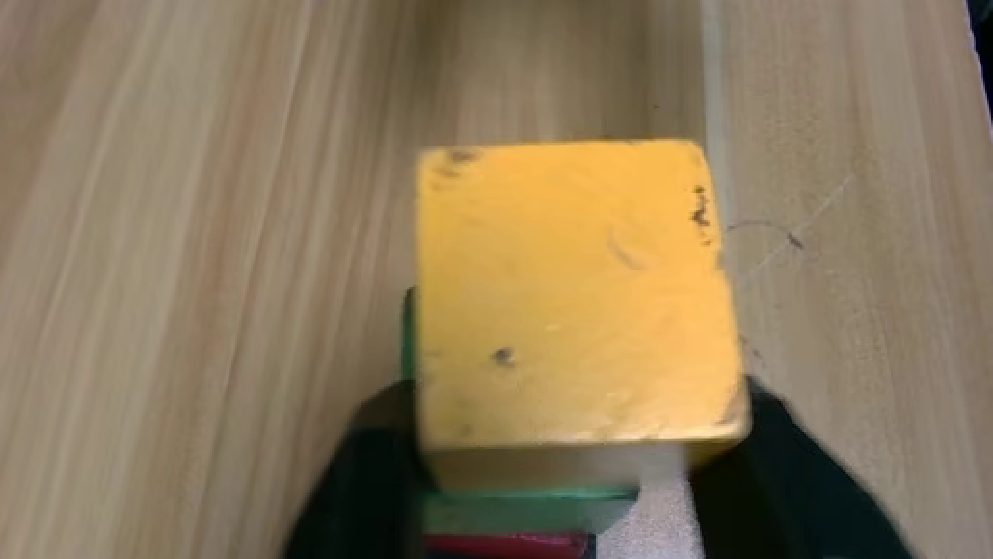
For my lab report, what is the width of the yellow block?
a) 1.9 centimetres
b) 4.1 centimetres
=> b
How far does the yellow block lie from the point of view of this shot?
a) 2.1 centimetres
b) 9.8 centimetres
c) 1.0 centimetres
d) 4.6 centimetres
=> b
